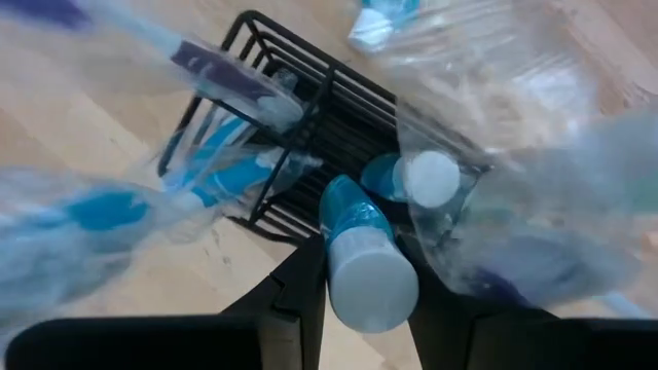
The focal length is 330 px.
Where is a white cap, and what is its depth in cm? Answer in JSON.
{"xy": [373, 279], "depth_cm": 7.9}
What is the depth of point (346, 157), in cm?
22.5
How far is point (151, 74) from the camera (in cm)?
20.9
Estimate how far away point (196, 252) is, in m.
0.23
